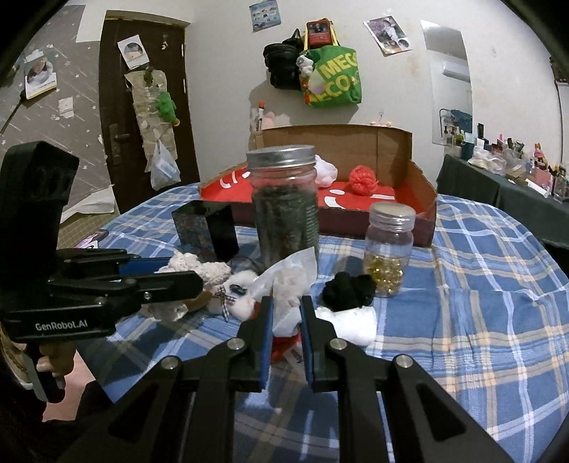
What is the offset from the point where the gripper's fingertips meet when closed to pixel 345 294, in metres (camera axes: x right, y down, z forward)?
(0.046, 0.000, 0.035)

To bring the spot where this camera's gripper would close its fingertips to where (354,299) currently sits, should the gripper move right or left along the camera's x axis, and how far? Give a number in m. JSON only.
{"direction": "right", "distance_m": 0.053}

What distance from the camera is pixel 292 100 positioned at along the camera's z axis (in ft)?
3.79

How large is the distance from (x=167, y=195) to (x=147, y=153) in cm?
90.0

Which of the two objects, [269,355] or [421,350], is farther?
[421,350]

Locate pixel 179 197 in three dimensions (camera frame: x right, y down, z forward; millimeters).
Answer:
(-286, -133, 528)

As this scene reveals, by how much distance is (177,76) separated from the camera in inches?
45.16

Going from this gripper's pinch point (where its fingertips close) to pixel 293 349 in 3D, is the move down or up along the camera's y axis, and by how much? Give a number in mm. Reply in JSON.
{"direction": "down", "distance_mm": 30}

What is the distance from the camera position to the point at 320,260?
0.24 meters

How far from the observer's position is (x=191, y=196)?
517 millimetres

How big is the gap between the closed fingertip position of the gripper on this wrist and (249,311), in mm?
56

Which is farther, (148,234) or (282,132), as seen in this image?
(282,132)

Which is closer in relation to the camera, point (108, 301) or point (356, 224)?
point (108, 301)

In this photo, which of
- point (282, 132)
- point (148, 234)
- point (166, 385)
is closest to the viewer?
point (166, 385)

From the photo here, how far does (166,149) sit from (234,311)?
141.5 cm

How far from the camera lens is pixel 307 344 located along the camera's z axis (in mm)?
82

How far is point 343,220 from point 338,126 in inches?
11.42

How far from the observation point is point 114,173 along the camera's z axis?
0.94 m

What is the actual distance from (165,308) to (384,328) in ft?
0.54

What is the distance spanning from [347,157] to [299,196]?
362mm

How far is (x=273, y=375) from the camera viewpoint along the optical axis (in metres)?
0.13

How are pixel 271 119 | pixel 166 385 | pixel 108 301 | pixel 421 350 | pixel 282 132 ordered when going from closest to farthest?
pixel 166 385 < pixel 108 301 < pixel 421 350 < pixel 282 132 < pixel 271 119

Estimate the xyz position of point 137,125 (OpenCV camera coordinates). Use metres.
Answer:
(-0.947, -0.779, 1.002)

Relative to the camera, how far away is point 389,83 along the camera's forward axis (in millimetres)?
895

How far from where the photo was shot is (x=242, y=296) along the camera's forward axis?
0.19 meters

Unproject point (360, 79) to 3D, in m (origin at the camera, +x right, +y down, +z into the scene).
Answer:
(0.444, -0.984, 0.945)

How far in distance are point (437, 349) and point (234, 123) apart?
1.64 m
